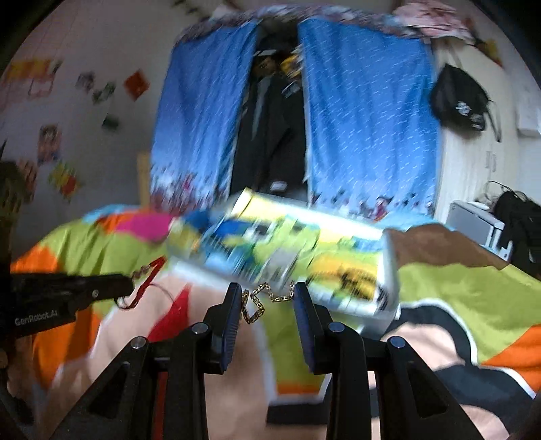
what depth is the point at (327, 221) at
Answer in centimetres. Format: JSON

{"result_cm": 43.2}

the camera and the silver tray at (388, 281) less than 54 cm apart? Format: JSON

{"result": true}

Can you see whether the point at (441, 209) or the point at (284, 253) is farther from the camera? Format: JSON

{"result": "point at (441, 209)"}

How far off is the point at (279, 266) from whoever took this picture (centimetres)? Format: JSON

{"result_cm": 24.4}

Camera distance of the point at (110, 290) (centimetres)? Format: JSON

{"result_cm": 12.5}

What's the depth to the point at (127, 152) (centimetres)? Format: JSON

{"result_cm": 186.1}

